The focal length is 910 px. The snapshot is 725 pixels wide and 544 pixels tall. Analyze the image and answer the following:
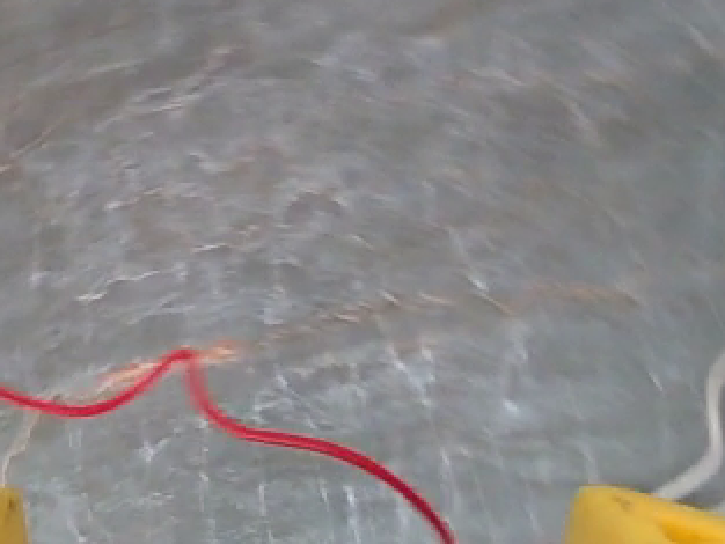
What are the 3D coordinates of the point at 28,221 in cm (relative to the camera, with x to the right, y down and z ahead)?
(-11.8, -1.8, 31.2)

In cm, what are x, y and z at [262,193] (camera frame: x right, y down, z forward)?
(-3.0, -2.4, 26.9)

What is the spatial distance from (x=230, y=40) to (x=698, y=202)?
15.1 cm

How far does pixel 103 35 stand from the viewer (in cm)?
31.3

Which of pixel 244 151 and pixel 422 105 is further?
pixel 244 151

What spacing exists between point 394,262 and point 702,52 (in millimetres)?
92

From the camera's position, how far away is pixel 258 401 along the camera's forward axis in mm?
256

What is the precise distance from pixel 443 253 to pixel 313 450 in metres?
0.063

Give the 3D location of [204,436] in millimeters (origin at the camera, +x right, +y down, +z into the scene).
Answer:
(-45, 47, 262)

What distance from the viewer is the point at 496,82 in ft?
0.792

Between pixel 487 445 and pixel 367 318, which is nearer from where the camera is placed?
pixel 487 445

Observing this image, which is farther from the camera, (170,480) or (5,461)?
(5,461)

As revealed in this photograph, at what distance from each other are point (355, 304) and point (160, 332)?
6.7 cm

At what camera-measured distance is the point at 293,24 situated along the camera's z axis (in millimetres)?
275

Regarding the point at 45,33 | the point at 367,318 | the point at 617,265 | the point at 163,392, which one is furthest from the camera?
the point at 45,33

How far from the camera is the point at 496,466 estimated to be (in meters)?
0.224

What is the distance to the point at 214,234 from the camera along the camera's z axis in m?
0.274

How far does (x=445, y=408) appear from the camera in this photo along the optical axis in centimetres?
23.2

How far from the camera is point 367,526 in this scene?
0.235m

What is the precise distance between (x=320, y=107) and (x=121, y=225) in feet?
0.259

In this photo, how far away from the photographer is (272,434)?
25.2 cm

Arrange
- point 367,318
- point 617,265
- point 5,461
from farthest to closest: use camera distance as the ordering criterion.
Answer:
1. point 5,461
2. point 367,318
3. point 617,265

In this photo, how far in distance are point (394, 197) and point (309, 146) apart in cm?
3.3
